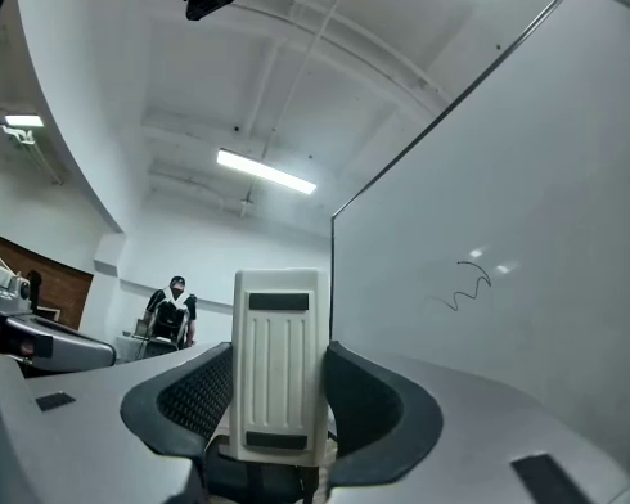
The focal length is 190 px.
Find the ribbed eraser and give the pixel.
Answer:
(279, 361)

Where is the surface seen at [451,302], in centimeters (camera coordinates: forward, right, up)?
(37.2, 29.1, -10.7)

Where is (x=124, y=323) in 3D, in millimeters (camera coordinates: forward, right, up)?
(1946, -2724, -1091)

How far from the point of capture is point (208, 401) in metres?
0.064

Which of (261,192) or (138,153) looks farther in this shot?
(261,192)

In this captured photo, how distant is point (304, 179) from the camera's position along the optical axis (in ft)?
7.379

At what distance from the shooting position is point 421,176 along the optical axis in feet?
1.701

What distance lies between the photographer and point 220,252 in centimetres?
298.5

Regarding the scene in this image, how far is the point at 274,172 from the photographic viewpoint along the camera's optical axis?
2129mm

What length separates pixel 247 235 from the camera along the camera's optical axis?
331.4 centimetres

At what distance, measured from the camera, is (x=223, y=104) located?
1.879 metres

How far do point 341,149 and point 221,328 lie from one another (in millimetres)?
3223

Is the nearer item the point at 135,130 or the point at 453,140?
the point at 453,140

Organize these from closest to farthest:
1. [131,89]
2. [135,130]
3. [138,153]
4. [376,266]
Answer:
[376,266] → [131,89] → [135,130] → [138,153]

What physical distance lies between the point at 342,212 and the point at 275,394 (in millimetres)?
868

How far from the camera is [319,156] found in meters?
2.707

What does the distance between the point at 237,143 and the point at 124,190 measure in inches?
69.72

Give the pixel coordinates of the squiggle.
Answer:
(469,291)

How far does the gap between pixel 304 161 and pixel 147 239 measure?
9.201 ft
